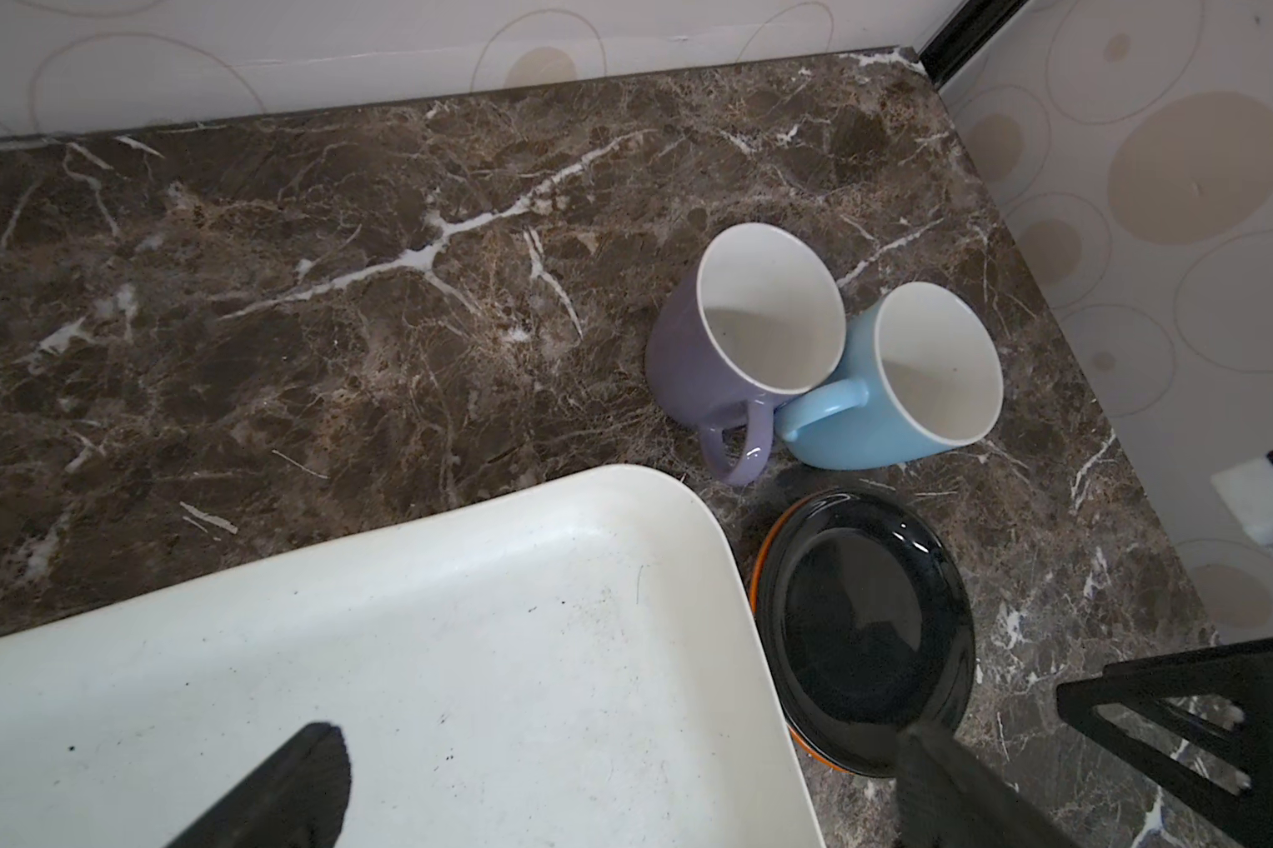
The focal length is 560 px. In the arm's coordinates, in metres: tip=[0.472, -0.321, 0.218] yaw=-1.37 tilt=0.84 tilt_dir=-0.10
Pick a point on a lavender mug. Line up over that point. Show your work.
Lavender mug: pixel (754, 318)
Where the gripper would land: (484, 681)
Gap right in the picture ≈ 0.144 m
Gap up in the picture ≈ 0.193 m
Picture right, in the arm's axes = (cos(yaw), sin(yaw)) = (cos(-1.37), sin(-1.37)) = (0.199, -0.980)
Picture up, in the arm's axes = (-sin(yaw), cos(yaw)) = (0.980, 0.199)
Move = gap right × picture right + gap up × picture up = 0.144 × (0.199, -0.980) + 0.193 × (0.980, 0.199) = (0.218, -0.103) m
Goal = tip + move = (0.472, -0.321) + (0.218, -0.103) = (0.690, -0.424) m
Distance to move = √(0.218² + (-0.103)²) = 0.241 m
Lined up already (within 0.02 m)? 0.241 ≥ 0.02, so no
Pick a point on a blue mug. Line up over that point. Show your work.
Blue mug: pixel (909, 366)
Where the gripper would land: (484, 681)
Gap right in the picture ≈ 0.233 m
Gap up in the picture ≈ 0.164 m
Picture right, in the arm's axes = (cos(yaw), sin(yaw)) = (cos(-1.37), sin(-1.37)) = (0.199, -0.980)
Picture up, in the arm's axes = (-sin(yaw), cos(yaw)) = (0.980, 0.199)
Move = gap right × picture right + gap up × picture up = 0.233 × (0.199, -0.980) + 0.164 × (0.980, 0.199) = (0.207, -0.196) m
Goal = tip + move = (0.472, -0.321) + (0.207, -0.196) = (0.679, -0.517) m
Distance to move = √(0.207² + (-0.196)²) = 0.285 m
Lined up already (within 0.02 m)? 0.285 ≥ 0.02, so no
